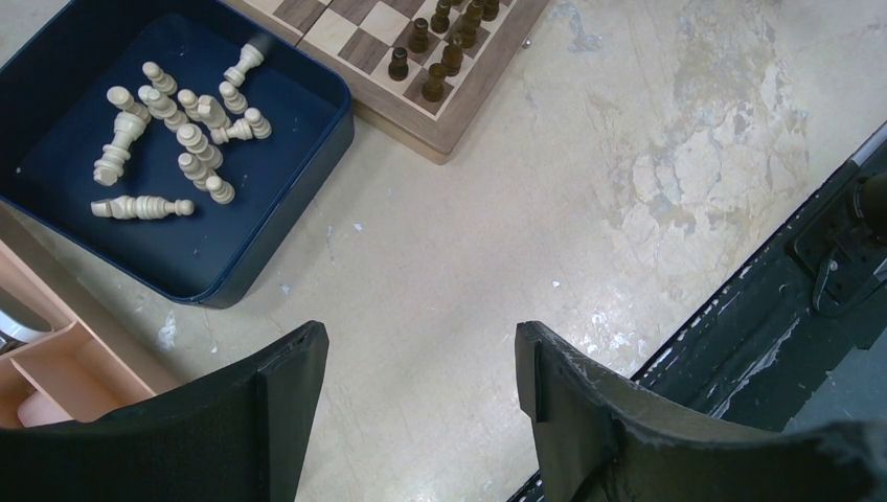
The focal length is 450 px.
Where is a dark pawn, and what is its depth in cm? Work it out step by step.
Position in the image: (399, 68)
Edges: (398, 47), (398, 81)
Apparent size = 81 − 47 = 34 px
Physical size ≈ 2.7 cm
Distance = focal length × physical size ÷ apparent size = 450 × 2.7 ÷ 34 = 35.7 cm
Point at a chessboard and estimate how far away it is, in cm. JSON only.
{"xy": [349, 31], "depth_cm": 35.1}
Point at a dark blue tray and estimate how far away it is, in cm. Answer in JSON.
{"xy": [198, 256], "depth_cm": 32.7}
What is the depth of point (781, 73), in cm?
44.7
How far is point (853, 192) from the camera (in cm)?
41.3
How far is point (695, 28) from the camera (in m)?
0.440
